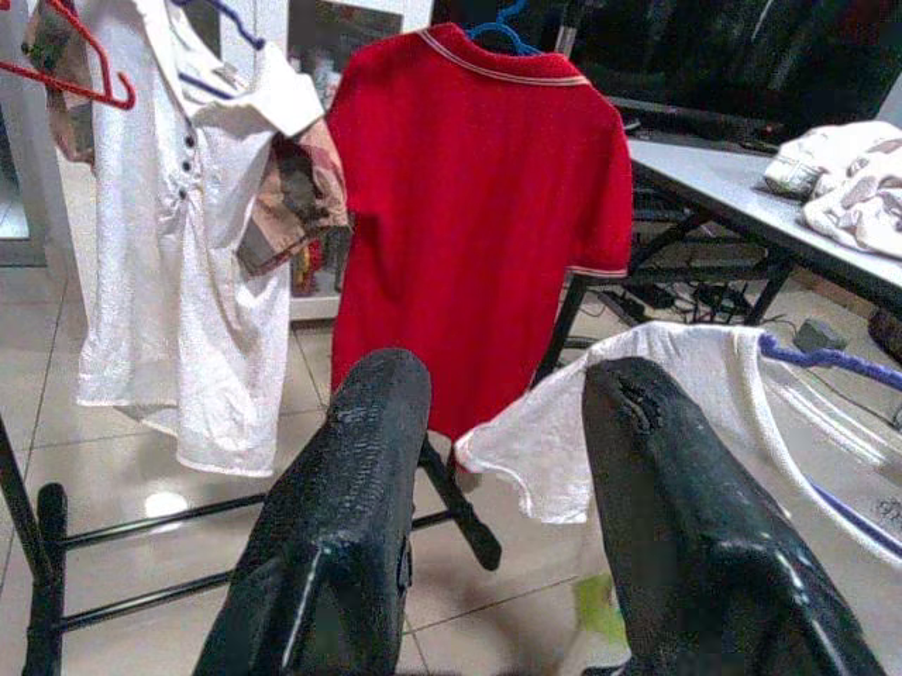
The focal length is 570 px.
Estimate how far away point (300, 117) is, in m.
0.541
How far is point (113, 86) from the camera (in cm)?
58.4
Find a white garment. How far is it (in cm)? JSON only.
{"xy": [533, 444], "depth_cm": 53.9}
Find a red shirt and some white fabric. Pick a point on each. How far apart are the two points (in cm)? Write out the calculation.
Red shirt: at (486, 161), depth ≈ 74.7 cm
White fabric: at (186, 345), depth ≈ 68.0 cm
Difference across the image ≈ 43.6 cm
Depth difference = 74.7 - 68.0 = 6.7 cm
Straight-line distance = √(difference across the image² + depth difference²) = √(43.6² + 6.7²) = 44.1 cm
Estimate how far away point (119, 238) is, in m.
0.661
